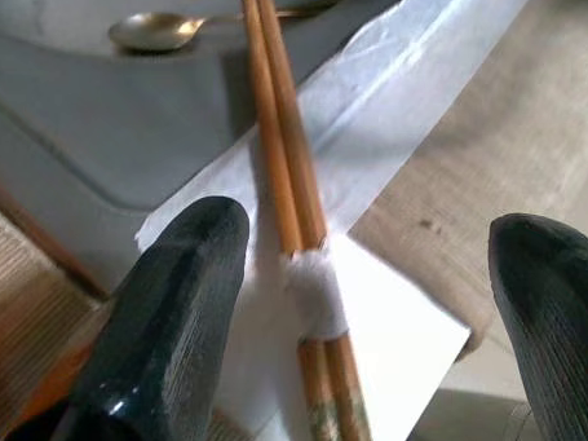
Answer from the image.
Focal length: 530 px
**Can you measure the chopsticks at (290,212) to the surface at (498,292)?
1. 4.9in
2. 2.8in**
2. 2.8in

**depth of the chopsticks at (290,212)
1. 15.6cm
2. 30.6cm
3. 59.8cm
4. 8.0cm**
1. 15.6cm

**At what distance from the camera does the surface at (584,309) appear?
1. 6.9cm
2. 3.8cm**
1. 6.9cm

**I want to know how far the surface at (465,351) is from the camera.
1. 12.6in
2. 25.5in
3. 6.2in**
3. 6.2in

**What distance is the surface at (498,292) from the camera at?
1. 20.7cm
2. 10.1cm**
2. 10.1cm

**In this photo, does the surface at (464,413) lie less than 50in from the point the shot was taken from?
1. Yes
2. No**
1. Yes

